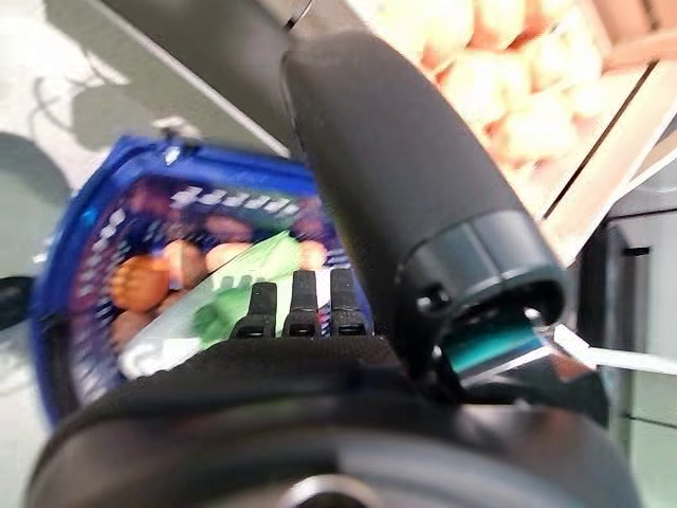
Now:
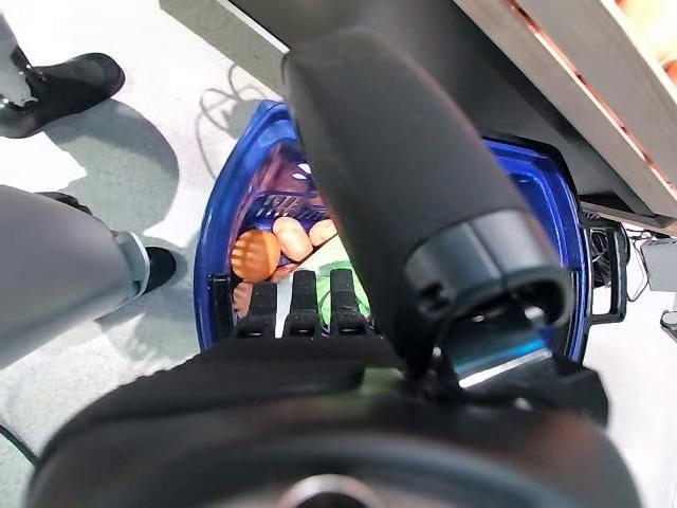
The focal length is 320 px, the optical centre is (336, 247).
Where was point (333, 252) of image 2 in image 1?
[221, 279]
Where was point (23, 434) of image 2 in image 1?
out of view
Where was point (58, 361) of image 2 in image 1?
out of view
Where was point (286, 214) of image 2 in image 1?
[178, 239]
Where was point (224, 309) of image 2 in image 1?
[68, 346]
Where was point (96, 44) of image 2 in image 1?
out of view
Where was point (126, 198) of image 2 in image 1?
out of view
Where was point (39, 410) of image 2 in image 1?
out of view
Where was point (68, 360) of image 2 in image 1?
out of view
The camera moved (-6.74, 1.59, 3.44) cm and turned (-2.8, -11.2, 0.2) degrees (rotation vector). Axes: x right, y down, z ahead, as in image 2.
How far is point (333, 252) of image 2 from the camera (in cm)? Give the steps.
In image 1: (221, 279)
Lens distortion: small
Corrected for the turn = (221, 279) rotated by (2.8, 11.2, -0.2) degrees = (288, 262)
Parallax in x = 288 - 333 = -45 px
Pixels from centre = 288 - 336 = -48 px
Depth = (focal length × move right - pixels from centre × move ahead) / parallax = (320 × (-6.74) - (-48) × 3.44) / (-45) = (-2156.8 - (-165.12)) / (-45) = -1991.68 / (-45) = 44.3 cm
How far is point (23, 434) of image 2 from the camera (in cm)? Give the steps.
In image 1: out of view, so can't triangulate
Depth ≈ 46.2 cm
